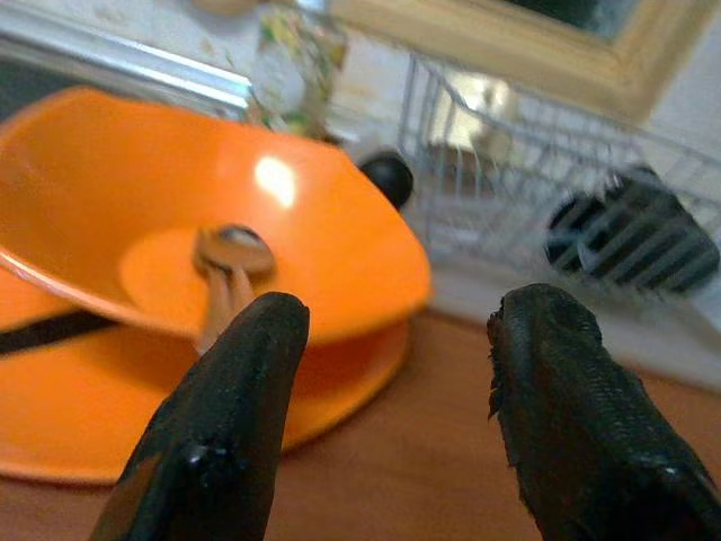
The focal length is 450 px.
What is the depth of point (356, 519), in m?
0.169
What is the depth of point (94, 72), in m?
0.477
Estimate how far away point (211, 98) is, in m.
0.503
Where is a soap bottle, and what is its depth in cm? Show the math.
Location: (301, 45)
Opposite edges: (256, 59), (338, 72)
Size in pixels = sqrt((338 - 256)^2 + (72 - 59)^2) = 83 px
Actual size ≈ 7.7 cm
Distance = focal length * actual size / size in pixels = 450 * 7.7 / 83 = 41.7 cm
